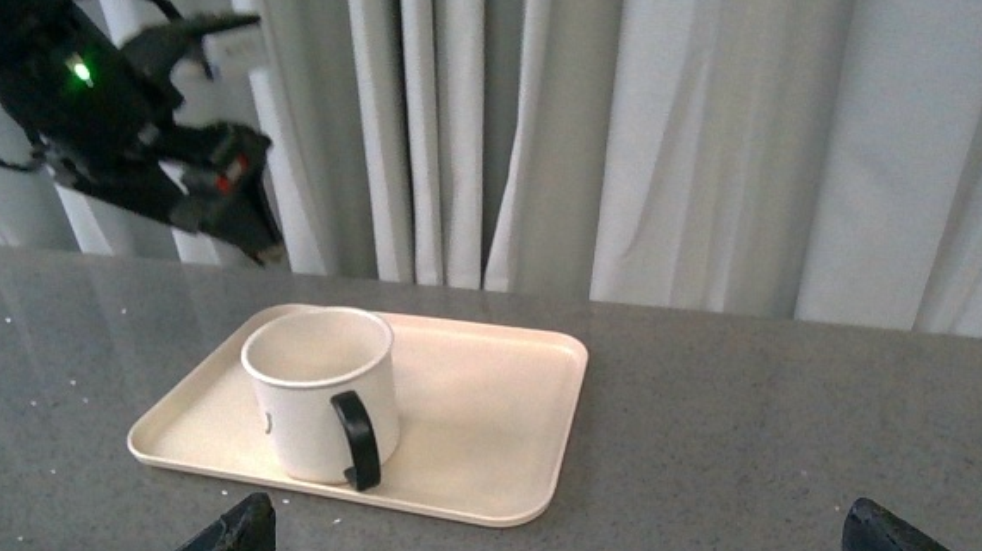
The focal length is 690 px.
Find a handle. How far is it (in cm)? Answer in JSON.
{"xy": [362, 476], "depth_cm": 40.8}
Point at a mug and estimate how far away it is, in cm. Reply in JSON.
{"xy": [317, 364], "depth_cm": 48.2}
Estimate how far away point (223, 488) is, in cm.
45.0
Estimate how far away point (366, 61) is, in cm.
58.5
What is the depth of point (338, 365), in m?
0.485
